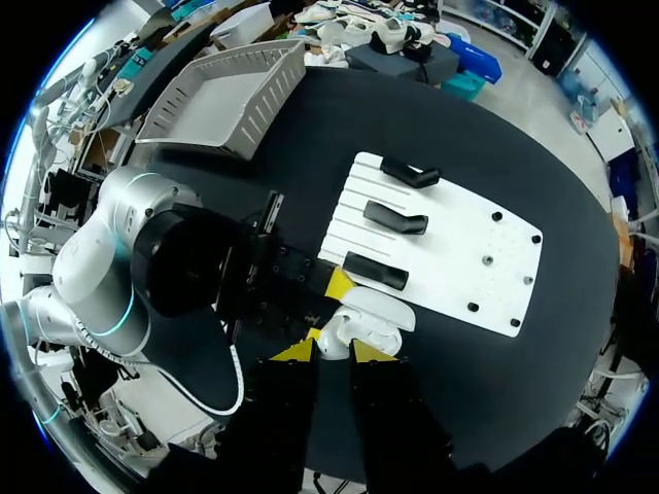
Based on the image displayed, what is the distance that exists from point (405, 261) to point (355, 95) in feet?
0.89

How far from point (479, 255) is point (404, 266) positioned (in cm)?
10.1

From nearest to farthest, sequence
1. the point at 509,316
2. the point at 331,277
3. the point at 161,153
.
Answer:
1. the point at 331,277
2. the point at 509,316
3. the point at 161,153

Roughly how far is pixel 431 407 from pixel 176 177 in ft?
1.94

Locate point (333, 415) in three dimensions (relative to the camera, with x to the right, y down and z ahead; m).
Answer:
(-0.001, 0.227, 0.255)

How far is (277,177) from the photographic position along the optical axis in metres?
0.28

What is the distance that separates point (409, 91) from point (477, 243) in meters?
0.26

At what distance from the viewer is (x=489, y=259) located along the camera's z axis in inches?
8.55

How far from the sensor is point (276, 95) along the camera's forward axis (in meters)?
0.26

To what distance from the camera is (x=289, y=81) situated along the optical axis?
0.880 feet

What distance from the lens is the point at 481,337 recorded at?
0.23 metres

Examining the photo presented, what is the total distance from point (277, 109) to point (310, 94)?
0.06m

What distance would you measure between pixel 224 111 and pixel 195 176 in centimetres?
14.6

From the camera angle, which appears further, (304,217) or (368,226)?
(304,217)

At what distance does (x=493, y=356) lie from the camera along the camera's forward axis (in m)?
0.22

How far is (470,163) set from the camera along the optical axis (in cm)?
24.0

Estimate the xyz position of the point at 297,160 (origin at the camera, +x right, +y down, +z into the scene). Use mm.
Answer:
(-52, -139, 281)

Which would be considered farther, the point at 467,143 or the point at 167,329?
the point at 167,329

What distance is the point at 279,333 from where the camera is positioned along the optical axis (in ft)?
0.51

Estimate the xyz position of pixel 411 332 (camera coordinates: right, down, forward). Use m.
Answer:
(0.095, 0.091, 0.244)

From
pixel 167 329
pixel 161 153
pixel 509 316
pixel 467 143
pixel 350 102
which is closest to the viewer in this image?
pixel 509 316

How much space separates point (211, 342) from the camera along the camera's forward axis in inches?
11.45

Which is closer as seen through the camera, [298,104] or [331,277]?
[331,277]
